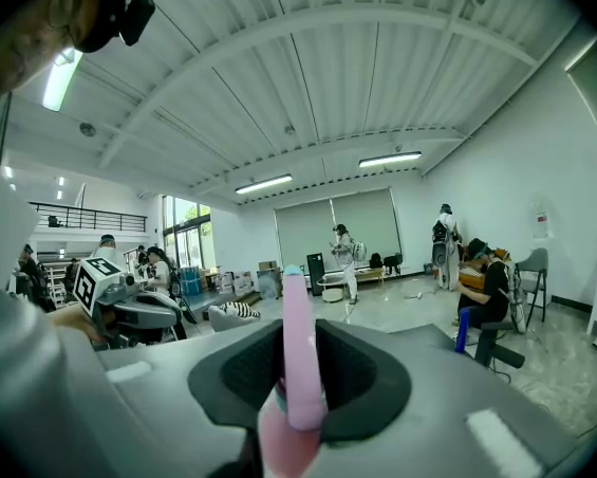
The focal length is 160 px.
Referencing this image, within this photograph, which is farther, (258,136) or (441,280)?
(441,280)

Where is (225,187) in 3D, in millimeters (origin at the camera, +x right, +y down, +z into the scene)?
(-1762, -1241, 3589)

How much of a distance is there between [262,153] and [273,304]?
3337 millimetres

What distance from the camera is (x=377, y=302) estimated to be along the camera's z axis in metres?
2.75

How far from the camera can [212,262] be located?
18.725 feet

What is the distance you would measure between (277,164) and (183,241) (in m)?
5.89

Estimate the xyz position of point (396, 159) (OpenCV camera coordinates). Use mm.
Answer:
(1758, -1440, 2431)

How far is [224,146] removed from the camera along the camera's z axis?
2153mm

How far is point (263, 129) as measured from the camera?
1993 mm

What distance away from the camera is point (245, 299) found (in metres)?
3.98

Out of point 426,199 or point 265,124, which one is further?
point 426,199

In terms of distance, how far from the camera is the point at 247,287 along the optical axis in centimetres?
459.1

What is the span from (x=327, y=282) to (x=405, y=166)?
370.8 centimetres

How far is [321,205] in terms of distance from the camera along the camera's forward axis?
464.7 centimetres

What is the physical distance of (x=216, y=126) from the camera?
1.71 meters

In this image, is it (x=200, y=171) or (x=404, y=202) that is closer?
(x=200, y=171)

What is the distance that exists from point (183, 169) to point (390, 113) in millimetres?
3523

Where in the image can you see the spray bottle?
(298, 352)
